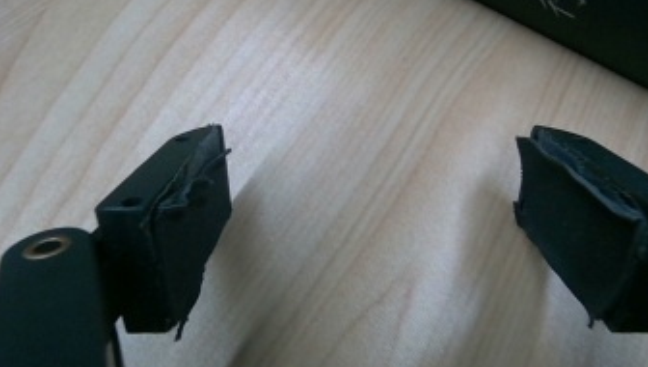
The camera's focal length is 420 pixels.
If I'm looking through this camera, how far away is point 186,93, in m? 0.117
If I'm looking through this camera, how far away is point 157,126, in m? 0.114
If I'm looking through this camera, how far away is point 490,68, in m? 0.116
If I'm looking through this camera, how far away is point 365,323, in m? 0.093
If I'm looking through this camera, how far away is point 26,89, in m? 0.120
If I'm looking through this camera, how far away is point 375,14, in m? 0.126
